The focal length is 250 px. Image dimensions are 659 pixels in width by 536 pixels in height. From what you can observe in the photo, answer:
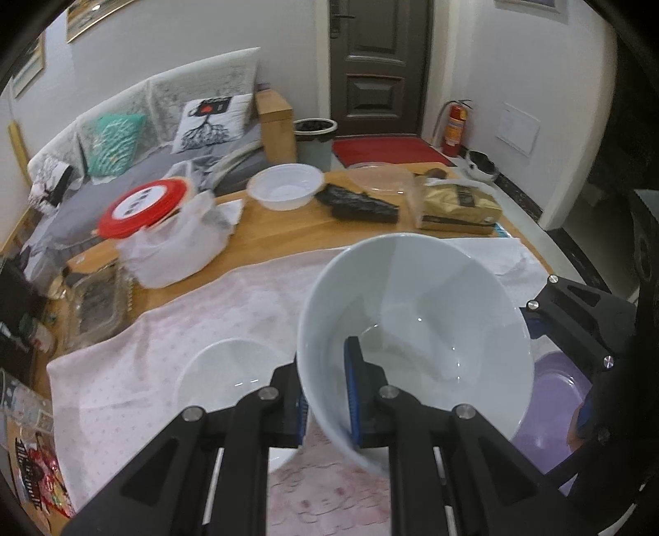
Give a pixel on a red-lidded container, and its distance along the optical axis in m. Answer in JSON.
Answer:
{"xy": [146, 208], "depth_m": 0.282}

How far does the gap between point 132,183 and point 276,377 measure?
1.230m

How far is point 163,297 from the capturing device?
325mm

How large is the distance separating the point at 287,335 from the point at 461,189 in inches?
14.05

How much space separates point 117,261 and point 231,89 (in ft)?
4.028

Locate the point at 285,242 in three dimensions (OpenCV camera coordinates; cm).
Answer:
(-6.8, -5.7, 39.2)

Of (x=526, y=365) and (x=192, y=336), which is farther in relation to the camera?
(x=192, y=336)

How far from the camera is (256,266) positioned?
0.332m

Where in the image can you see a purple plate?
(552, 392)

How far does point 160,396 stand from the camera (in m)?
0.230

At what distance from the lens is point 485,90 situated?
1152 mm

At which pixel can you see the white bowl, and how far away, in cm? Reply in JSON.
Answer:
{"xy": [416, 330], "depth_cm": 14.9}

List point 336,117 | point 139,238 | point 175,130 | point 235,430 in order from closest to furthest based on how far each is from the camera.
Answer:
point 235,430 → point 139,238 → point 175,130 → point 336,117

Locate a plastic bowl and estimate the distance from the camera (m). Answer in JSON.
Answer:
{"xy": [286, 185], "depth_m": 0.495}

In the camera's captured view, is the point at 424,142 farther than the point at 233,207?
Yes

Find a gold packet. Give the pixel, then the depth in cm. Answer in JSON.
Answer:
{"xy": [461, 206], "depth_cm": 36.0}

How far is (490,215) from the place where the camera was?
366 millimetres

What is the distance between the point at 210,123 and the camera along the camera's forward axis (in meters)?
0.952

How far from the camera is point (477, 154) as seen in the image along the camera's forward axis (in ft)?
4.625

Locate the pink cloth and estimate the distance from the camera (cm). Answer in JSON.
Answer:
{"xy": [136, 371], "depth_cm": 24.5}

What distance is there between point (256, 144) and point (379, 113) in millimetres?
1366

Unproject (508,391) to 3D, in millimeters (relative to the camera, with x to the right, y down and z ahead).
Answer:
(92, 57, 94)

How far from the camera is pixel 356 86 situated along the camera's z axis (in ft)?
4.847
